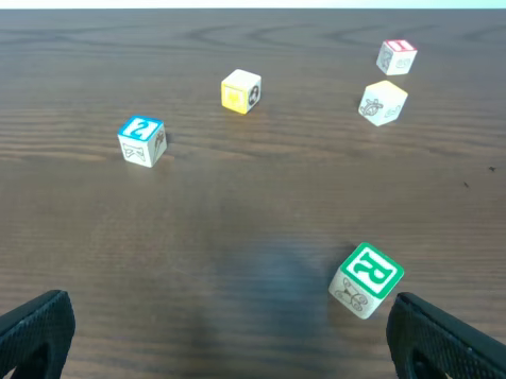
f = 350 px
Question: Please report the distance between the lens and the pale block at (141, 134).
Answer: Roughly 28.7 cm.

Question: Is the pale block at (141, 134) sitting left or right of the fingertips?
Answer: Left.

